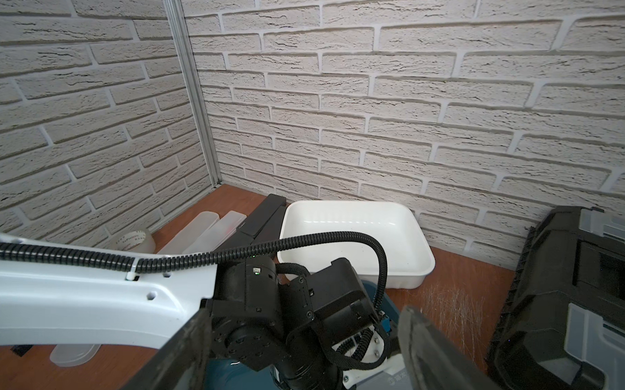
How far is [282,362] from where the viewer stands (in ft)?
0.696

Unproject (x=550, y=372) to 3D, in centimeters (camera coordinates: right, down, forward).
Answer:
(26.7, 18.6, 26.9)

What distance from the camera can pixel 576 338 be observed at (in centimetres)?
28.2

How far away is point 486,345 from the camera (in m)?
0.440

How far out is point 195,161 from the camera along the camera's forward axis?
35.06 inches

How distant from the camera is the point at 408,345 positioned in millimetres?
94

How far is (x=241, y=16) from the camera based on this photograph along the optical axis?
625mm

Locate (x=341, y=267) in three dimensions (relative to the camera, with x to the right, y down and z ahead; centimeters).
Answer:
(2.7, 6.6, 22.6)

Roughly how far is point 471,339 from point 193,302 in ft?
1.684

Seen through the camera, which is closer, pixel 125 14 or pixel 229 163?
pixel 125 14

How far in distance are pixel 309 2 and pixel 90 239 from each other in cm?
82.2

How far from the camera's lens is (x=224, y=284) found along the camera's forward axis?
187 millimetres

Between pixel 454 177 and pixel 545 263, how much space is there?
235 millimetres

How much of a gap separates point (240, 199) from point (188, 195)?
235mm

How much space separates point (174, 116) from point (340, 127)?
578mm

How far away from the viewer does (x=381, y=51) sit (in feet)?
1.688

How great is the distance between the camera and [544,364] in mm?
273

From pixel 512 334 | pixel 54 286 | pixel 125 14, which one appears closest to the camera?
pixel 54 286

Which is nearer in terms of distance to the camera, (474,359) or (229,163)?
(474,359)

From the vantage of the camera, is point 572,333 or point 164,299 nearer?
point 164,299

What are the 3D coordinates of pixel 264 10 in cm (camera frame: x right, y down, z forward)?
(-12.6, -45.1, 59.0)

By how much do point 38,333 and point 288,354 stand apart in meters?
0.169

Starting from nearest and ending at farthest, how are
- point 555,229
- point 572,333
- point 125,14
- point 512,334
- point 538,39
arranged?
1. point 572,333
2. point 512,334
3. point 538,39
4. point 555,229
5. point 125,14
